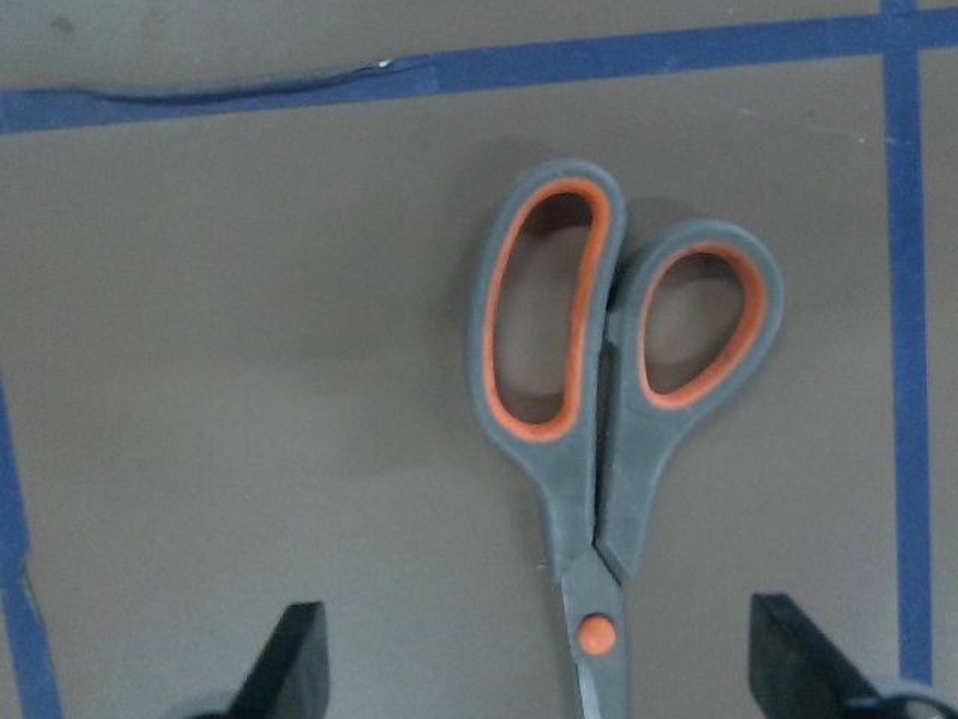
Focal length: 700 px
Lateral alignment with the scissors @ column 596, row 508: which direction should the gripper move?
right
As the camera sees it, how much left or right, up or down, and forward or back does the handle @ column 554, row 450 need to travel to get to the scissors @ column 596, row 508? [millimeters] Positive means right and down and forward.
[+12, +16, +7]
